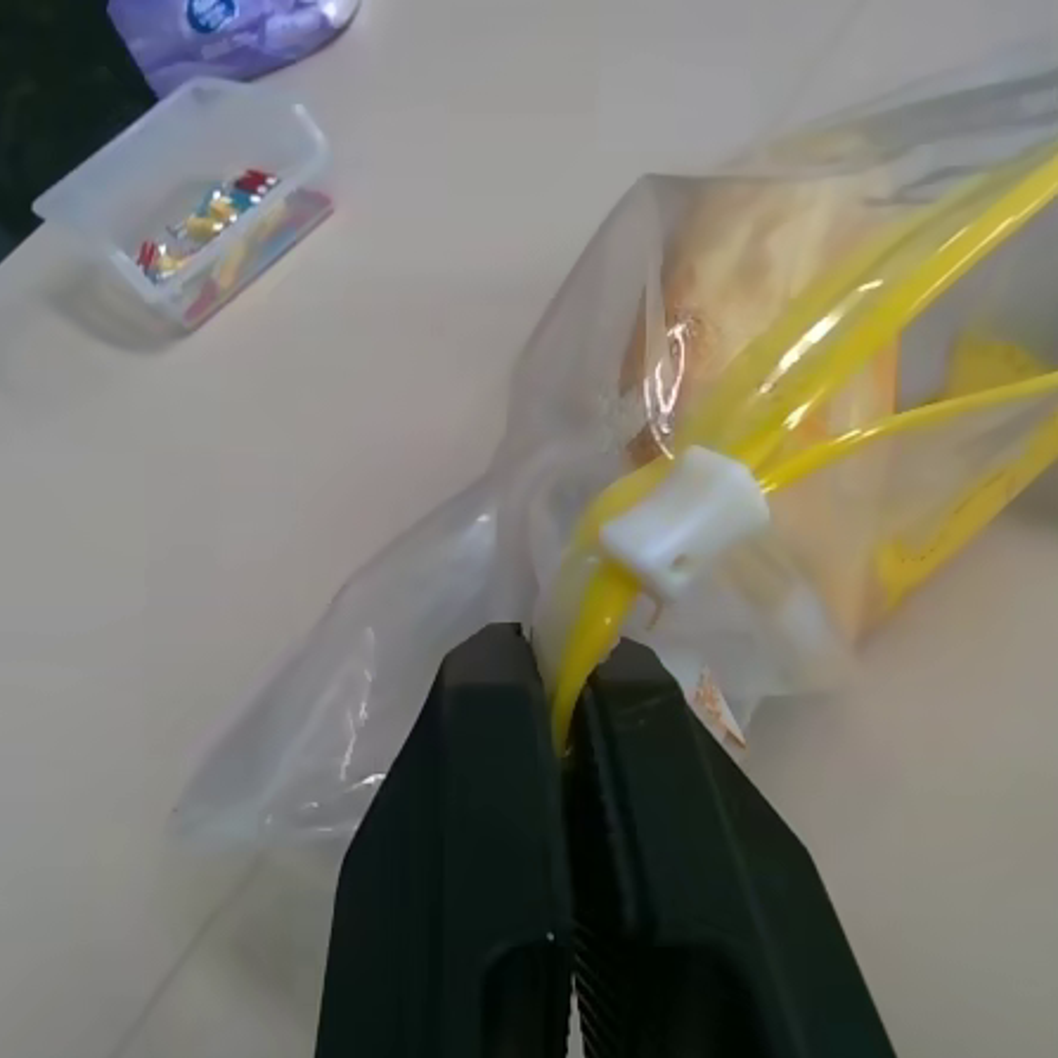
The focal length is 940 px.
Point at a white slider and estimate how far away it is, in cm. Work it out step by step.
Pixel: (708, 507)
Opposite edges: (636, 573), (746, 469)
Span in pixels = √((746 − 636)² + (573 − 469)²) = 151 px
Real span ≈ 1.2 cm
Distance = focal length × real span ÷ span in pixels = 940 × 1.2 ÷ 151 = 7.5 cm
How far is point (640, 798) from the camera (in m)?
0.066
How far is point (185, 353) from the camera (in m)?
0.364
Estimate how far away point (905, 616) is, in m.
0.189
